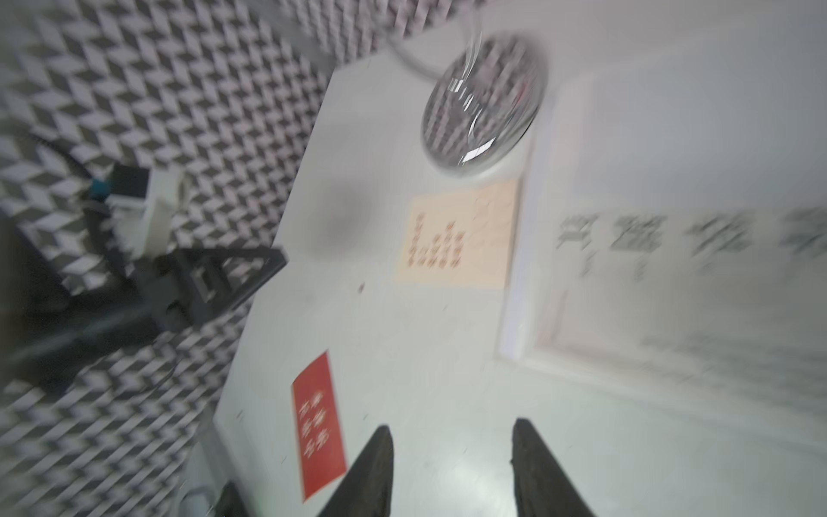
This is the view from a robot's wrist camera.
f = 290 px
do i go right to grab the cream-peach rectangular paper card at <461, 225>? yep
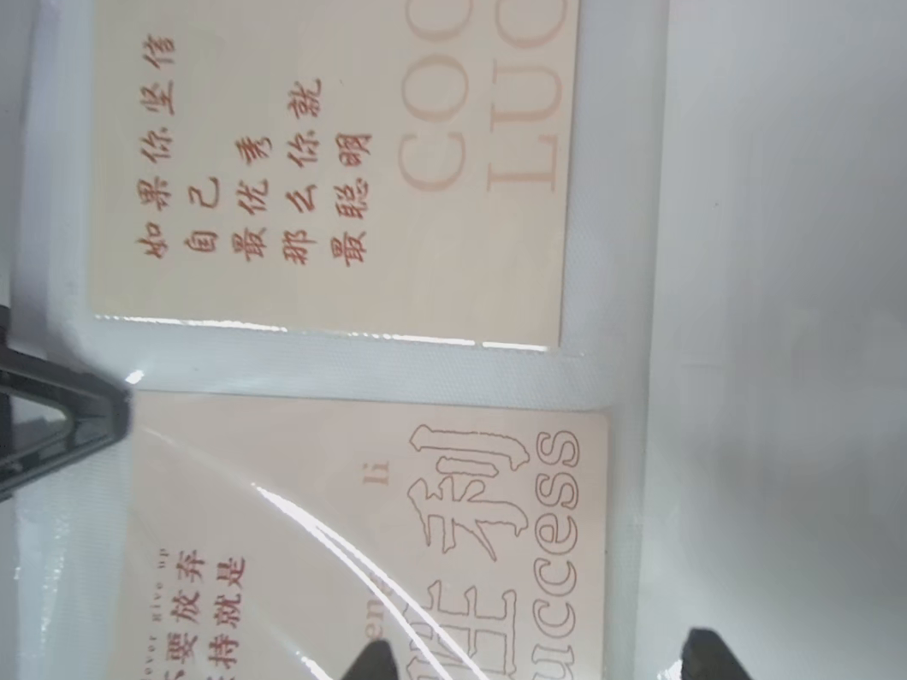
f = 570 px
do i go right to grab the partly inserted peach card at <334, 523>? nope
